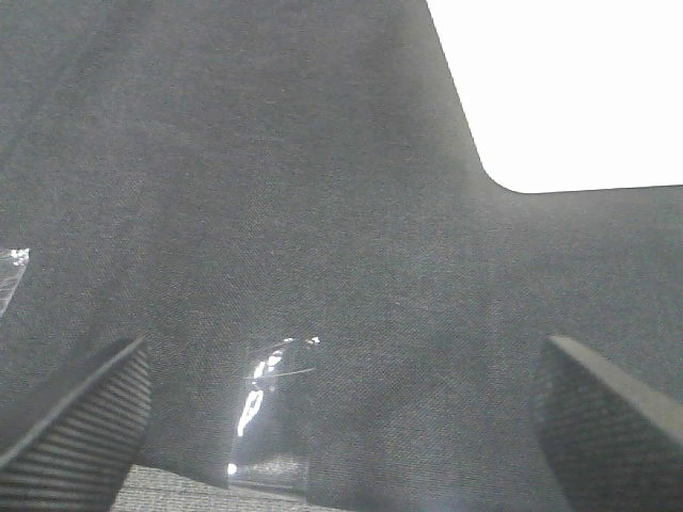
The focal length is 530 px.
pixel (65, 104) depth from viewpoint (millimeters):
454
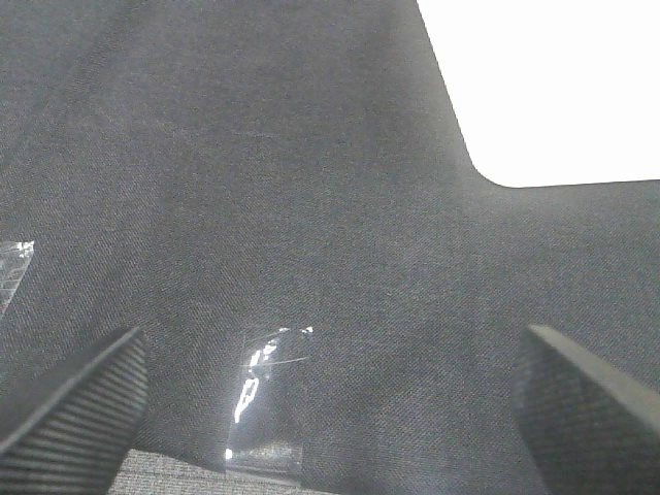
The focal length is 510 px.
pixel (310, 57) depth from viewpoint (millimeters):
503
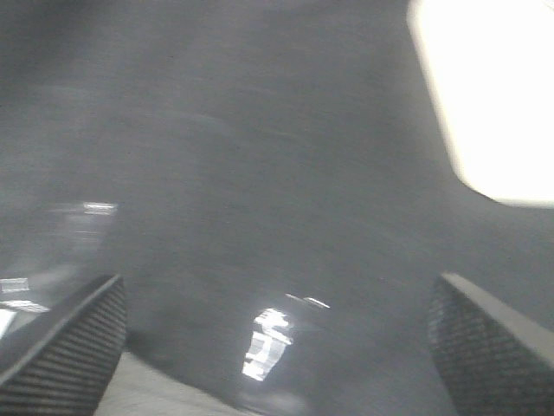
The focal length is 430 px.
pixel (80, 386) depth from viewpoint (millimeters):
96
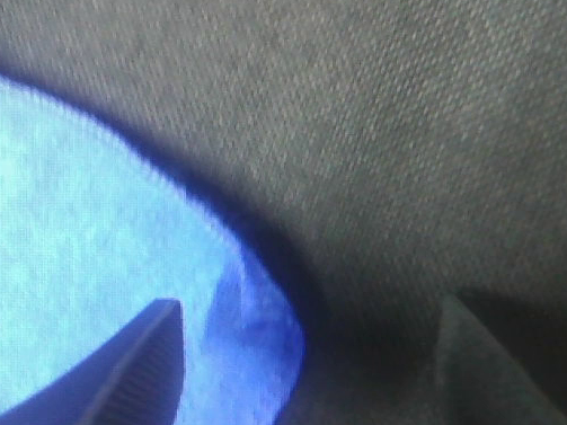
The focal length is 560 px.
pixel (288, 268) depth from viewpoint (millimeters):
127
